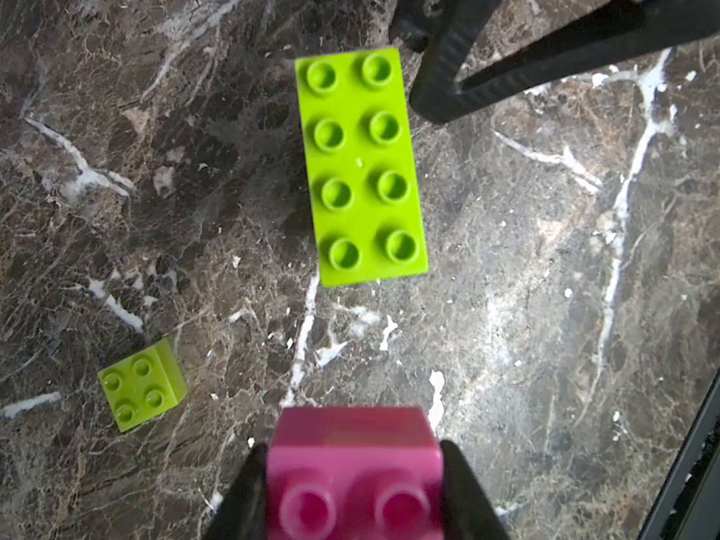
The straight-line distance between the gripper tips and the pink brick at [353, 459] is 0.8 inches.
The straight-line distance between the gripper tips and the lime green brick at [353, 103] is 3.4 inches.
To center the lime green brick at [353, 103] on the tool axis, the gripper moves 0.1 inches right and 2.2 inches up.
